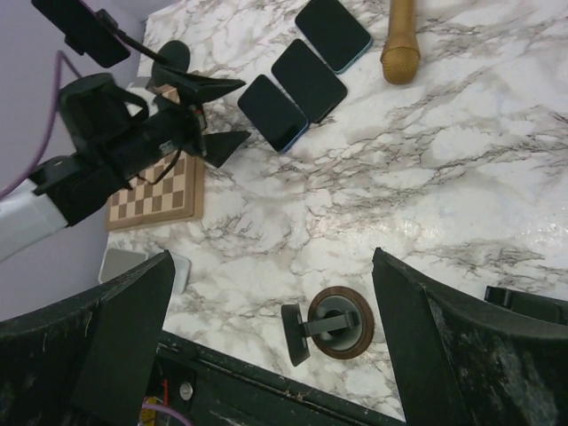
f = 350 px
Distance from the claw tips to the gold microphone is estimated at 382 mm.
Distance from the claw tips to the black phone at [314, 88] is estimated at 442 mm.
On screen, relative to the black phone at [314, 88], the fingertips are lower.
